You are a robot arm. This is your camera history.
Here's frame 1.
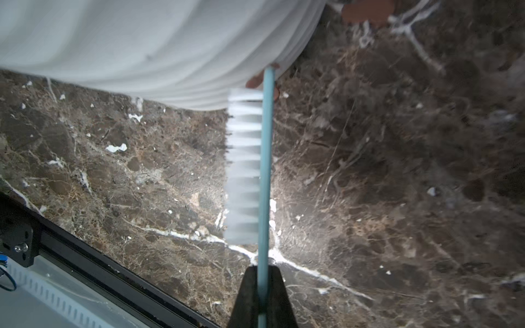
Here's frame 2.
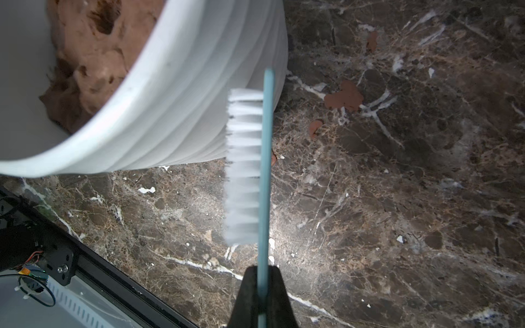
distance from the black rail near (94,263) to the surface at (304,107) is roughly 16 in
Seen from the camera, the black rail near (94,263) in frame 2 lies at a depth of 12 in.
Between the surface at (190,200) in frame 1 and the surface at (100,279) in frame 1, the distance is 7 in.
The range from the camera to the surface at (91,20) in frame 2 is 4 in.
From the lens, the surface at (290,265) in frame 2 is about 9 in away.
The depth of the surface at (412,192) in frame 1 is 6 in.
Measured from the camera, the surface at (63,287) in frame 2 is 13 in away.
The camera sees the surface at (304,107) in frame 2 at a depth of 8 in.
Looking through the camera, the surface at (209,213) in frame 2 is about 10 in away.
